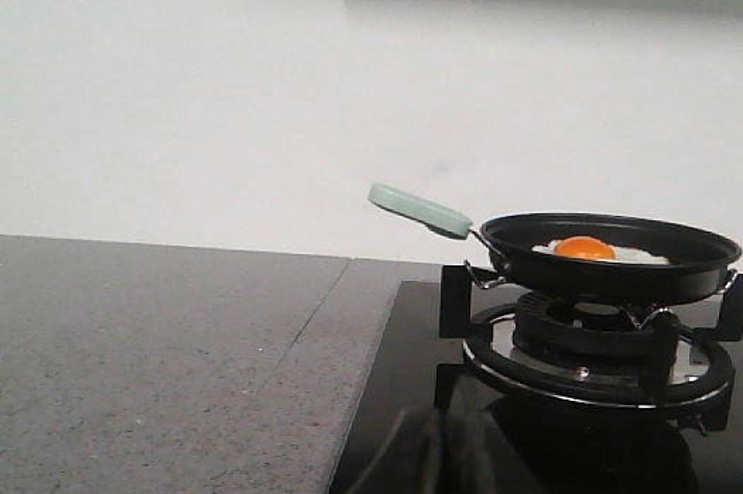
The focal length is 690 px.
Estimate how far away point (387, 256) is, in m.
0.750
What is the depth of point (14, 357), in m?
0.435
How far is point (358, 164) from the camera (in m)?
0.717
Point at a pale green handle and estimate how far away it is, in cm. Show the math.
Position in the image: (418, 208)
Endpoints: (369, 193), (471, 231)
Span in the image = sqrt((471 - 369)^2 + (231 - 193)^2) = 109 px
Actual span: about 6.3 cm
Distance from the camera = focal length * actual span / span in the image = 690 * 6.3 / 109 = 39.9 cm
